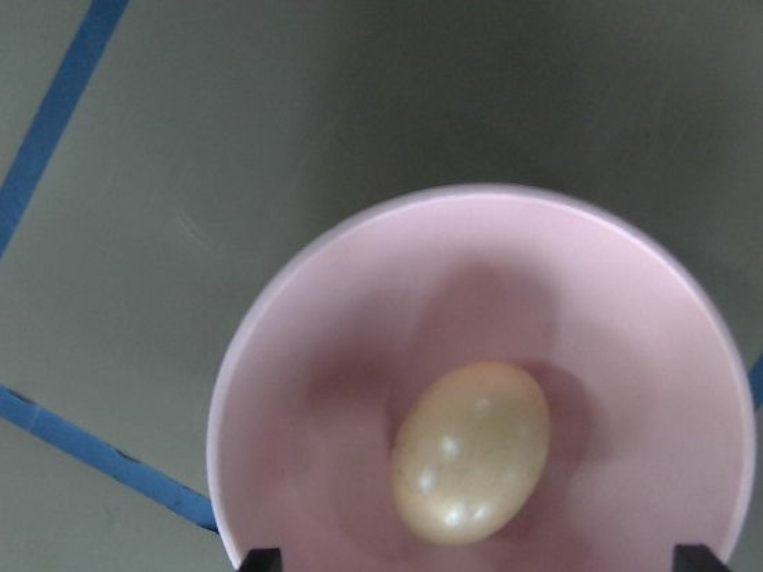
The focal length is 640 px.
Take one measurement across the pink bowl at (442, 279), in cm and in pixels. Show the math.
Real size ≈ 13.3 cm
Edge pixels: (210, 423), (752, 423)
Size in pixels = 752 − 210 = 542 px
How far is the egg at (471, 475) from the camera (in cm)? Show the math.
Real size ≈ 5.2 cm
Edge pixels: (471, 364), (471, 542)
Size in pixels = 542 − 364 = 178 px
Depth = focal length × real size ÷ size in pixels = 640 × 5.2 ÷ 178 = 18.7 cm
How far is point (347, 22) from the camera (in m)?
0.194
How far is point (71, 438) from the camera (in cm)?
21.2
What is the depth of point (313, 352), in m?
0.175
